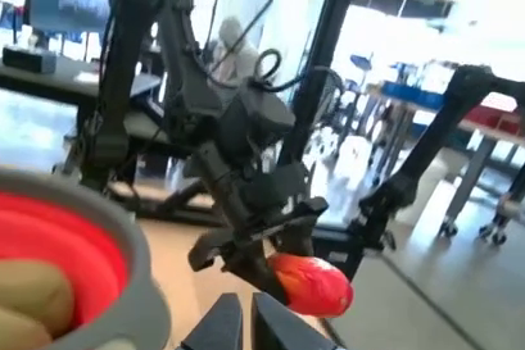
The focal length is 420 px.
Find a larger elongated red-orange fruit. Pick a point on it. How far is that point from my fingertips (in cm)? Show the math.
Where the fingertips would meet: pixel (243, 307), depth ≈ 11.0 cm
Larger elongated red-orange fruit: pixel (317, 286), depth ≈ 41.7 cm
Forward = object depth - fingertip depth = 41.7 - 11.0 = 30.7 cm
Right of the fingertips ≈ 10.3 cm
Down from the fingertips ≈ 3.3 cm
Straight-line distance = sqrt(forward^2 + right^2 + down^2) = sqrt(30.7^2 + 10.3^2 + 3.3^2) = 32.5 cm
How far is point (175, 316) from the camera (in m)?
0.563
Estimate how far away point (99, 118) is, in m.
0.726
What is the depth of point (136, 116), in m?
1.263
